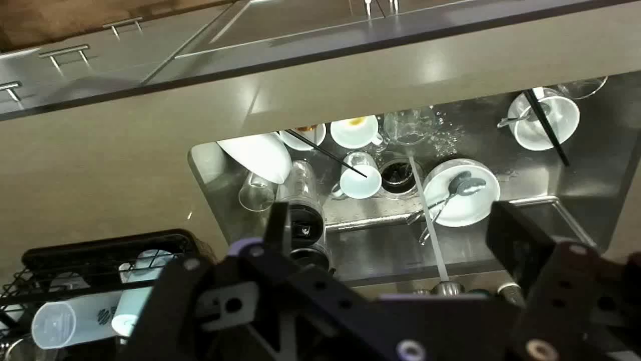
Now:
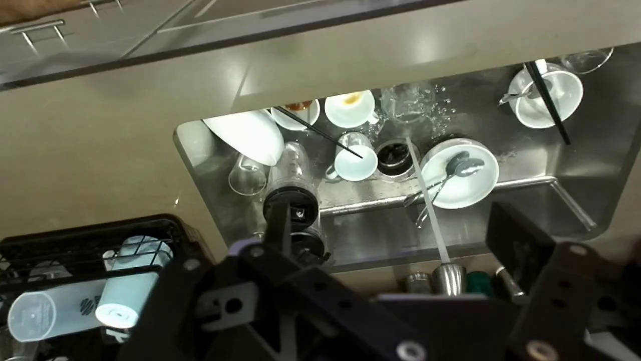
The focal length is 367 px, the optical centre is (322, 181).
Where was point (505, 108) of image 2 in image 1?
[504, 131]
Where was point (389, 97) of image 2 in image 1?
[392, 119]
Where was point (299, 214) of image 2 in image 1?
[305, 231]
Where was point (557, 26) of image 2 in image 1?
[548, 57]
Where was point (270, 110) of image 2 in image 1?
[279, 132]
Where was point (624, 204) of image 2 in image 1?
[623, 225]
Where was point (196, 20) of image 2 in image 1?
[210, 46]
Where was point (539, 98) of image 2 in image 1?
[537, 121]
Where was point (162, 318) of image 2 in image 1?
on the gripper
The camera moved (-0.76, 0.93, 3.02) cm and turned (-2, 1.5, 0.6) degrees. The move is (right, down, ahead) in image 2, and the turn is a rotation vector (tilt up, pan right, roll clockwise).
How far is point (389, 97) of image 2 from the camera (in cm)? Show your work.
Same point in image 1: (392, 119)
Lens distortion: small
Corrected for the turn = (392, 119) rotated by (2, -1.5, -0.6) degrees = (382, 105)
Disparity in y = 105 - 97 = 8 px, too small to triangulate
Estimated depth ≈ 72.0 cm
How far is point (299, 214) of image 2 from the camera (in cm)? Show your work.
Same point in image 1: (305, 231)
Lens distortion: small
Corrected for the turn = (305, 231) rotated by (2, -1.5, -0.6) degrees = (296, 218)
Disparity in y = 218 - 214 = 4 px, too small to triangulate
Estimated depth ≈ 66.0 cm
